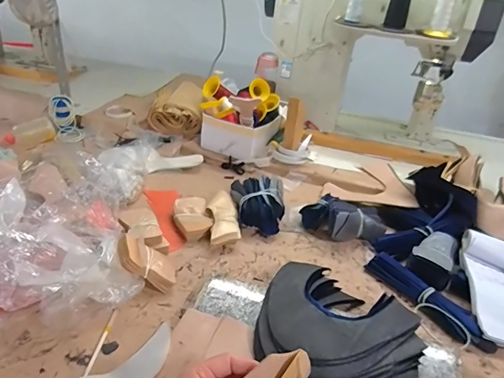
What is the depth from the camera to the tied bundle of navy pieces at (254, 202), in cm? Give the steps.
Edges: (262, 175), (262, 235)
Physical size parallel to the image plane ≈ 12.8 cm
Size in the image = 235 - 175 = 60 px
Focal length ≈ 380 px
Depth = focal length · physical size / size in the image = 380 · 12.8 / 60 = 81.1 cm
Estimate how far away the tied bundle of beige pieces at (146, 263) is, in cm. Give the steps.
Edges: (118, 243), (175, 282)
Physical size parallel to the image plane ≈ 11.5 cm
Size in the image = √((175 - 118)² + (282 - 243)²) = 69 px
Depth = focal length · physical size / size in the image = 380 · 11.5 / 69 = 63.3 cm
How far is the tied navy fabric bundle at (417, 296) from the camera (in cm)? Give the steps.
Edges: (374, 257), (495, 352)
Physical size parallel to the image plane ≈ 26.1 cm
Size in the image = √((495 - 374)² + (352 - 257)²) = 154 px
Depth = focal length · physical size / size in the image = 380 · 26.1 / 154 = 64.4 cm
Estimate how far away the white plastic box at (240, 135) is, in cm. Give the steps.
Edges: (201, 122), (282, 125)
Physical size parallel to the image plane ≈ 22.1 cm
Size in the image = √((282 - 201)² + (125 - 122)²) = 81 px
Depth = focal length · physical size / size in the image = 380 · 22.1 / 81 = 103.7 cm
